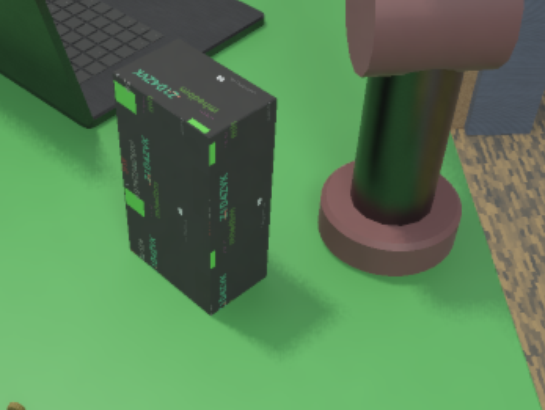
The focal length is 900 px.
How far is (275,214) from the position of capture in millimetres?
735

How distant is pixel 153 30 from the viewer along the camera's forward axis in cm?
90.4

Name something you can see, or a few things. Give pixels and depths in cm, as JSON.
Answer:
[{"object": "box", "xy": [197, 172], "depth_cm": 56.9}]

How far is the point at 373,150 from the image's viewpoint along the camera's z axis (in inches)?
25.42

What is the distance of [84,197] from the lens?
74.1 centimetres

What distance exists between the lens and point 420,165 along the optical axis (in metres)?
0.643

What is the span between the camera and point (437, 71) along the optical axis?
0.589 m

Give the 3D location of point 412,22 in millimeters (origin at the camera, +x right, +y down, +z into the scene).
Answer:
(82, -107, 554)

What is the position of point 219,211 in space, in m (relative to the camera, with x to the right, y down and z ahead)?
(-0.035, 0.004, 0.588)

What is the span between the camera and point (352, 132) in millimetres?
817

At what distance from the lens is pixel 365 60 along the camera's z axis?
579mm
